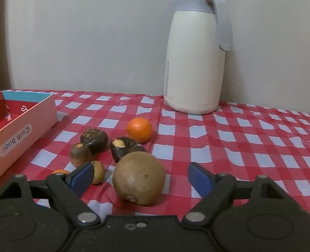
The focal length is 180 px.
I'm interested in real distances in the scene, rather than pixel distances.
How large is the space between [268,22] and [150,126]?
17.34 inches

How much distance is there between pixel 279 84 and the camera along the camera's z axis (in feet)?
1.46

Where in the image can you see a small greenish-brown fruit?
(98, 172)

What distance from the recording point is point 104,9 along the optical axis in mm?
418

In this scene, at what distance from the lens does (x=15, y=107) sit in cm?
31.7

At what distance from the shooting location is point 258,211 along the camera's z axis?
2.21 inches

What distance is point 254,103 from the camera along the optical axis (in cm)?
48.3

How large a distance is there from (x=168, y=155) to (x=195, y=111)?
0.15 m

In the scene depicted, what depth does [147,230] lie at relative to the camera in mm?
52

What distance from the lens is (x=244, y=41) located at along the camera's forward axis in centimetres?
41.2

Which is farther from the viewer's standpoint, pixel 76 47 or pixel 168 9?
pixel 76 47

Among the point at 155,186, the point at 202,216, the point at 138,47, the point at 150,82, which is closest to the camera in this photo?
the point at 202,216

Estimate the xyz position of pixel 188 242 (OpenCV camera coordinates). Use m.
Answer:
(0.011, 0.035, 0.046)

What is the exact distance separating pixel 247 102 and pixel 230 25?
280mm

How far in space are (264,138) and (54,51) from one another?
614mm

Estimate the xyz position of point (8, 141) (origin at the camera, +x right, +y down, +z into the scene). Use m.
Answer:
(-0.196, 0.023, 0.190)

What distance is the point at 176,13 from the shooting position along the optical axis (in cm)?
32.3

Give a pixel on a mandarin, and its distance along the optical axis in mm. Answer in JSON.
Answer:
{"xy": [139, 130], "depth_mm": 264}

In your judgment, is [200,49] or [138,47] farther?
[138,47]
